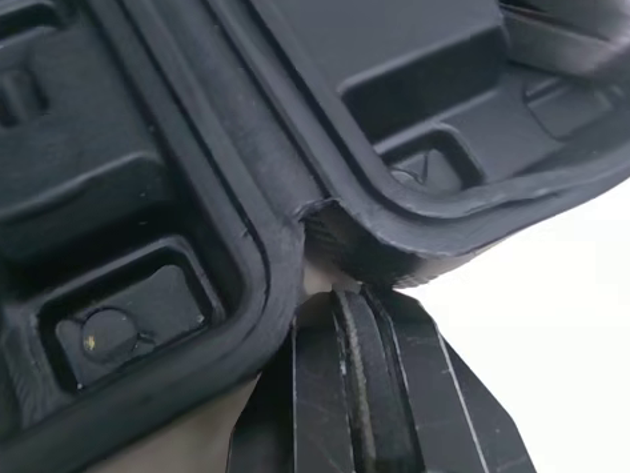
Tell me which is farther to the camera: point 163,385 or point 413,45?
point 413,45

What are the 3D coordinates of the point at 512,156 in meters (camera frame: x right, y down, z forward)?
(0.040, -0.016, 0.109)

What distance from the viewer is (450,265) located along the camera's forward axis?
8.4 centimetres

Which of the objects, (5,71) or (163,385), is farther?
(5,71)

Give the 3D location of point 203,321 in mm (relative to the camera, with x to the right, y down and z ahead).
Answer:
(-17, 13, 80)

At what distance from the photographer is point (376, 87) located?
0.099m

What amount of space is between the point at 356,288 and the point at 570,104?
0.210 feet

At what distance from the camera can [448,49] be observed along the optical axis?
0.345ft

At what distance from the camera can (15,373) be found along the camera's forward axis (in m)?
0.075

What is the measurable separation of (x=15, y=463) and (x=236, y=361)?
0.030 m

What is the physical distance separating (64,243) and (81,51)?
0.036 metres

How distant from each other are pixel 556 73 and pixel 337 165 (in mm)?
64

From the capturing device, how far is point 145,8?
0.314 ft

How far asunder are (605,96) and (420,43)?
1.75 inches

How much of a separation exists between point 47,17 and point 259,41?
0.045m

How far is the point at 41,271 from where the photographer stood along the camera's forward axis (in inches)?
3.51

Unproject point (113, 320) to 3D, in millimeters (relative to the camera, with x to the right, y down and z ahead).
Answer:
(-32, 13, 81)

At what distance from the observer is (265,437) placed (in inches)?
2.41

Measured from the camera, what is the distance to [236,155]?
85 millimetres

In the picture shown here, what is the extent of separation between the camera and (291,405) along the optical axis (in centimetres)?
6.4

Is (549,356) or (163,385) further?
(549,356)
